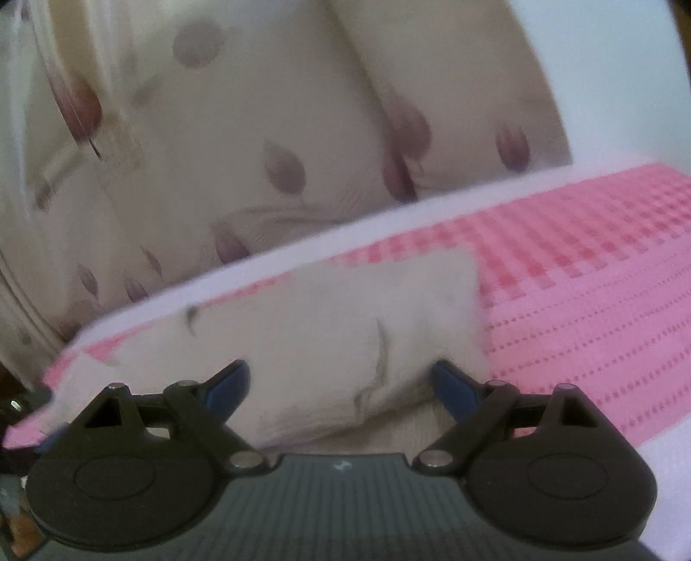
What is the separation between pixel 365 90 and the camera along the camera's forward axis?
1.087 ft

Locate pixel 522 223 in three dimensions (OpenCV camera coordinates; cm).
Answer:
(16.8, -6.4, 27.2)

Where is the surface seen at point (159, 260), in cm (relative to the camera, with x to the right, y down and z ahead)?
(-31.4, -4.9, 47.2)

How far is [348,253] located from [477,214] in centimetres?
14.7

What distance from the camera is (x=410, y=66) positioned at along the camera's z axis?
279 millimetres

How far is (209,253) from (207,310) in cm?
14.8

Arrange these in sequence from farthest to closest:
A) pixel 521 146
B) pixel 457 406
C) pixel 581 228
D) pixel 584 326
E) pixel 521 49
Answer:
pixel 521 146 → pixel 521 49 → pixel 581 228 → pixel 584 326 → pixel 457 406

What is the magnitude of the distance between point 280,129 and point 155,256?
29.4 centimetres

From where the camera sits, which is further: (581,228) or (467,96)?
(467,96)

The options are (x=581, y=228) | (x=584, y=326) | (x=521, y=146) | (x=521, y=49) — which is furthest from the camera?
(x=521, y=146)

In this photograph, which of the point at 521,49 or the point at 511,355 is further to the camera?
the point at 521,49

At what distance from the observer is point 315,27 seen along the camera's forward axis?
28.6 centimetres

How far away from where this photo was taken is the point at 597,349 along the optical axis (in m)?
0.14

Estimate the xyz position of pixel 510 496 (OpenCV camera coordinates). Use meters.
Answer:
(0.028, 0.036, 0.042)

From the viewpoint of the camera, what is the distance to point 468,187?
375 mm

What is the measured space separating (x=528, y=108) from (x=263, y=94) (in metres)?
0.34

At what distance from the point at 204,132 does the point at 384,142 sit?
0.789 feet

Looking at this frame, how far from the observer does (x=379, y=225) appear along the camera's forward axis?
1.252 feet

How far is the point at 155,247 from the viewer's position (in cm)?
45.7

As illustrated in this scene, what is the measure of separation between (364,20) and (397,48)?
0.05 meters

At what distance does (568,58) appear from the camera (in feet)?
0.87

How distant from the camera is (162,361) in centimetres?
27.9

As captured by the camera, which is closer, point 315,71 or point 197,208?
point 315,71
